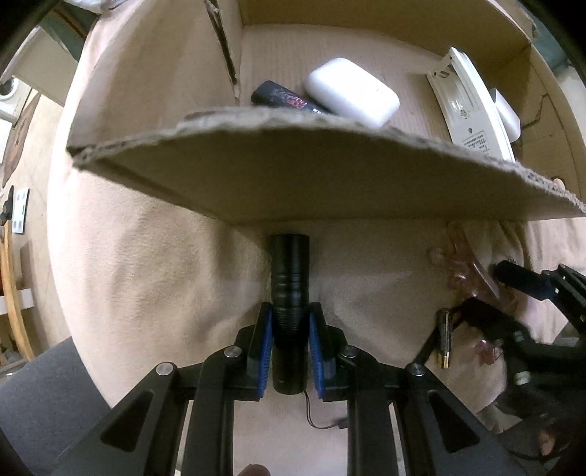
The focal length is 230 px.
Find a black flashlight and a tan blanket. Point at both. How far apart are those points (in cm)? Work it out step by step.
Black flashlight: at (289, 250), depth ≈ 10.6 cm
Tan blanket: at (155, 281), depth ≈ 11.2 cm
Gap across the image ≈ 7.9 cm
Depth gap = 11.2 − 10.6 = 0.6 cm
Distance = √(gap across the image² + depth gap²) = √(7.9² + 0.6²) = 7.9 cm
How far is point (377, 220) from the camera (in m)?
0.117
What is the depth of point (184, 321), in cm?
11.2
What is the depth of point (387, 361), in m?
0.117
